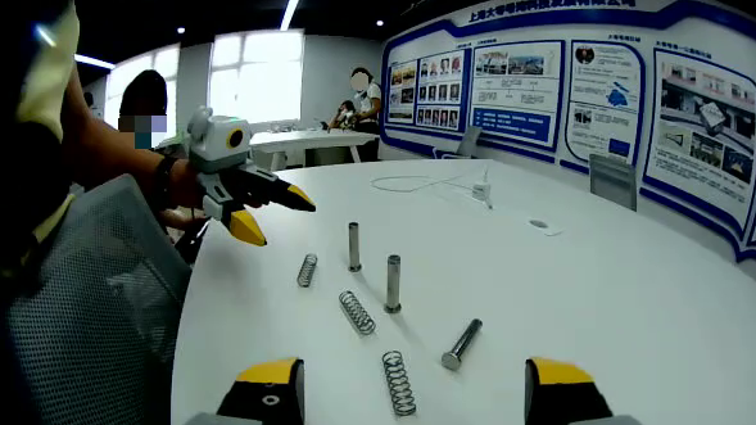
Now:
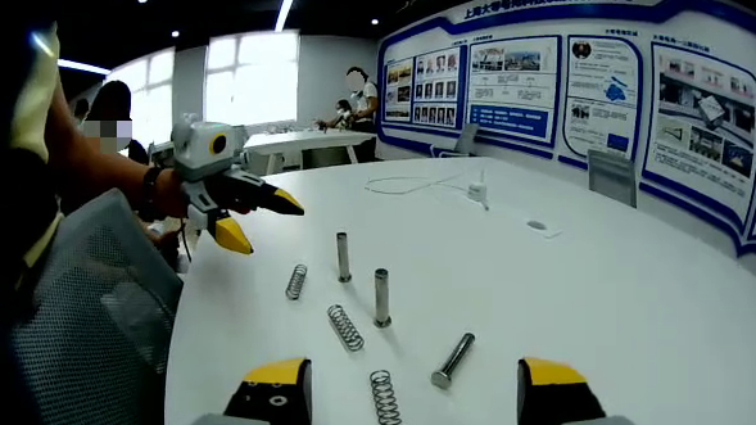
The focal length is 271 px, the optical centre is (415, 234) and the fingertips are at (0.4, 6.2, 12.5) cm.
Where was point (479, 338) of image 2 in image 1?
[484, 324]
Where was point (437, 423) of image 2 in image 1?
[446, 404]
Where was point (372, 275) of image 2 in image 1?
[385, 261]
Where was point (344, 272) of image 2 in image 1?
[354, 262]
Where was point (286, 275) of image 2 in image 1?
[297, 264]
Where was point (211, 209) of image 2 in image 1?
[226, 201]
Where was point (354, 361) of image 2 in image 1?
[366, 344]
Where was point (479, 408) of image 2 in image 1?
[486, 392]
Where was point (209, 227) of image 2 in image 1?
[224, 219]
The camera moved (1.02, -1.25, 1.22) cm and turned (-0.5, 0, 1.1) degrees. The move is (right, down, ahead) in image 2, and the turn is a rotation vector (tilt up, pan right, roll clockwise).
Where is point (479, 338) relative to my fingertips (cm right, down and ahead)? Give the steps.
Same point in image 1: (484, 324)
Lens distortion: too large to triangulate
Depth by eye ≈ 23.6 cm
Right of the camera ≈ 6.0 cm
Down from the camera ≈ 9.7 cm
From the fingertips = (right, down, depth) − fingertips = (6.0, 9.7, 23.6) − (0.4, 6.2, 12.5) = (5.6, 3.5, 11.1) cm
Between the fingers? no
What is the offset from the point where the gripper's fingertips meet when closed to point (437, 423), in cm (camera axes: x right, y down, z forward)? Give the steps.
Same point in image 1: (446, 404)
Lens distortion: too large to triangulate
Depth by eye ≈ 15.7 cm
Right of the camera ≈ 1.5 cm
Down from the camera ≈ 13.3 cm
From the fingertips = (right, down, depth) − fingertips = (1.5, 13.3, 15.7) − (0.4, 6.2, 12.5) = (1.1, 7.1, 3.2) cm
Between the fingers? no
